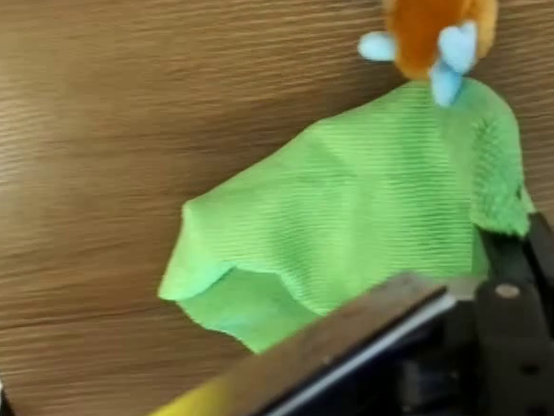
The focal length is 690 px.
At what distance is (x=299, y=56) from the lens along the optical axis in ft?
0.942

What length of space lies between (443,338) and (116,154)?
9.15 inches

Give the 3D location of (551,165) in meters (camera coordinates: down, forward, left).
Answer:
(-0.018, 0.286, -0.118)

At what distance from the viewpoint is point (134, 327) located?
36.5cm

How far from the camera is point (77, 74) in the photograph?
0.310 m

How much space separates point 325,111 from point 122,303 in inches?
5.66

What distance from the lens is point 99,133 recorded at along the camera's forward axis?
1.052 ft

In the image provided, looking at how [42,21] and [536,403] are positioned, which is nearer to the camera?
[536,403]

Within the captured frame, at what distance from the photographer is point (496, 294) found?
12.2cm

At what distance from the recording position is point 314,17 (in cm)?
27.8

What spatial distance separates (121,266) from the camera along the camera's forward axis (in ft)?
1.150

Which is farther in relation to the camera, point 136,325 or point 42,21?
point 136,325

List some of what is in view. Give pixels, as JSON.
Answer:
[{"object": "green towel", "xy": [355, 194]}]

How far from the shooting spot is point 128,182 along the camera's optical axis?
1.081 ft

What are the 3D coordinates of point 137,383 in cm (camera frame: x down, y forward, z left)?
(9.0, 38.1, 7.0)

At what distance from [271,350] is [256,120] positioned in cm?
20.0

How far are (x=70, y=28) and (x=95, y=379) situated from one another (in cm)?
18.2

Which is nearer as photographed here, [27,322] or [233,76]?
[233,76]
